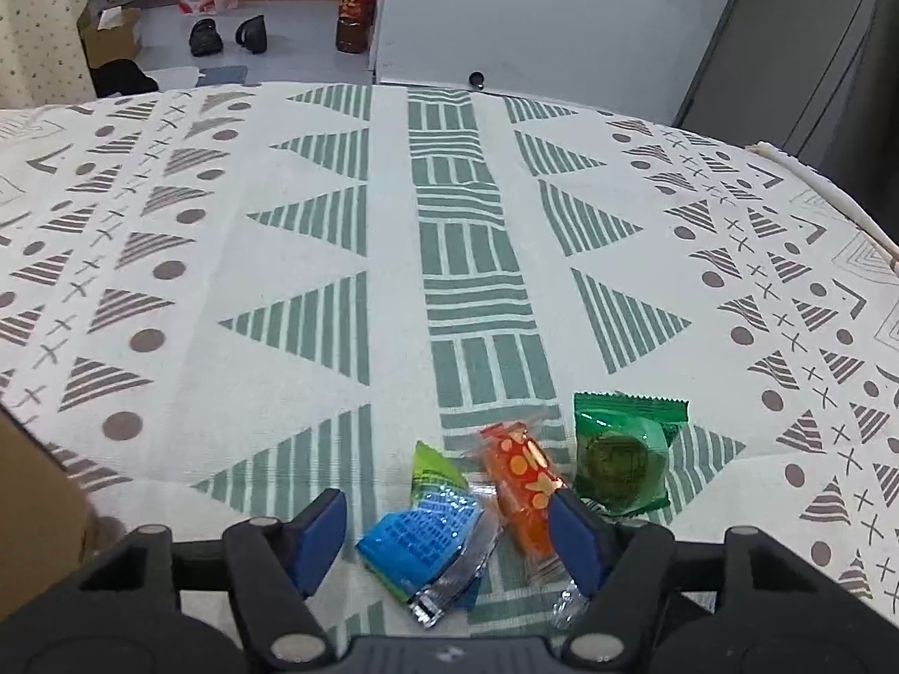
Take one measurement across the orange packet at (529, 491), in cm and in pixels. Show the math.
True size ≈ 5.2 cm
Edges: (502, 424), (554, 554)
Size in pixels = √((554 - 502)² + (554 - 424)²) = 140 px
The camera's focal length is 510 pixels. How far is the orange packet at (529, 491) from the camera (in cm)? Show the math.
Distance from the camera = focal length × true size / size in pixels = 510 × 5.2 / 140 = 18.9 cm
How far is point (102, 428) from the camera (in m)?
0.174
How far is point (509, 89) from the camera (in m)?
1.291
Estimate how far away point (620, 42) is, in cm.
114.4
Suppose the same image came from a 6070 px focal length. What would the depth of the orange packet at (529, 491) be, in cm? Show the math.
Distance from the camera = focal length × true size / size in pixels = 6070 × 5.2 / 140 = 225.5 cm
